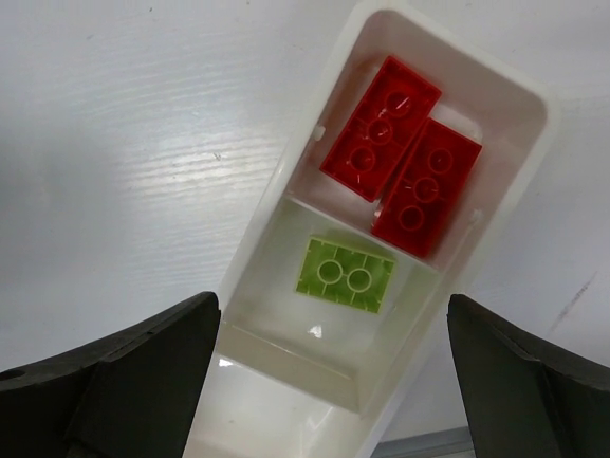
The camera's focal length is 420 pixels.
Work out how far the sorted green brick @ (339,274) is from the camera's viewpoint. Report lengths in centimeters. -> The camera is 21.9 centimeters from the sorted green brick @ (339,274).
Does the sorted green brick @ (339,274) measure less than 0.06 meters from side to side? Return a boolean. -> True
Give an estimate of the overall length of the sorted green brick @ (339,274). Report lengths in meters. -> It comes to about 0.045 meters.
